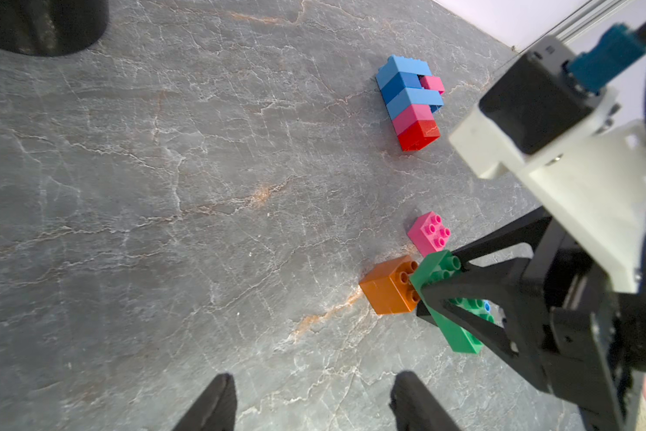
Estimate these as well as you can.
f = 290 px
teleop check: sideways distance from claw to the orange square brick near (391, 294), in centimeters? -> Right by 6.5 centimeters
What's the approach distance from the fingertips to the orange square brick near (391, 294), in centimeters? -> Around 12.1 centimeters
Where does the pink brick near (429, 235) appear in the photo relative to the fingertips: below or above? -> Above
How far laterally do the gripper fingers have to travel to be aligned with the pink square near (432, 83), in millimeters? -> Right by 150 millimeters
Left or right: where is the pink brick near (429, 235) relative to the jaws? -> Right
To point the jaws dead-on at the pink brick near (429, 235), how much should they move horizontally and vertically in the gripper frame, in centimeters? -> Right by 12.0 centimeters, down by 5.5 centimeters
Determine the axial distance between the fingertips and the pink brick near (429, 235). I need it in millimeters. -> Around 196 millimeters
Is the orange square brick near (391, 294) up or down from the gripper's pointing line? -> Down
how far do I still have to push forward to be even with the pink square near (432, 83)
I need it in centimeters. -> Around 32.9 centimeters
